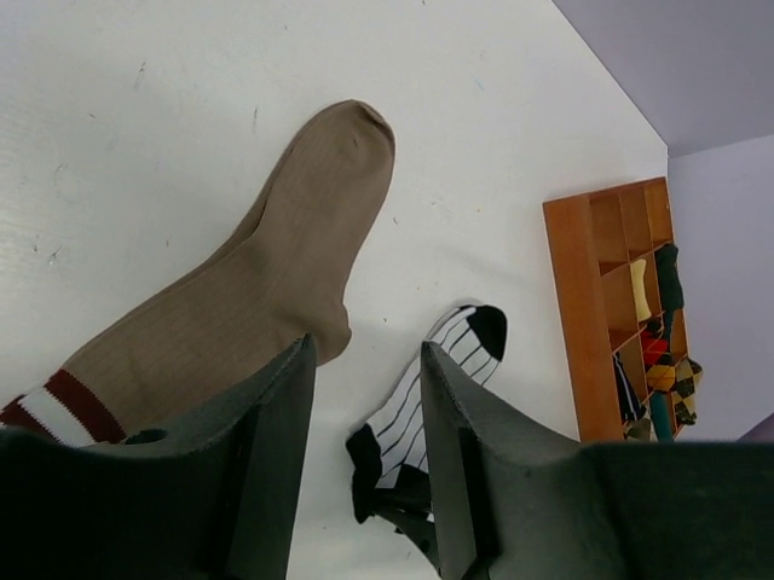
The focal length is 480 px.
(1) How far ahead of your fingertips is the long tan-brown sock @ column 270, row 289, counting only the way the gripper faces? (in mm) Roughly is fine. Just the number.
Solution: 96
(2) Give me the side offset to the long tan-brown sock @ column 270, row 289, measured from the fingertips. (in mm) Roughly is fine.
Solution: left 63
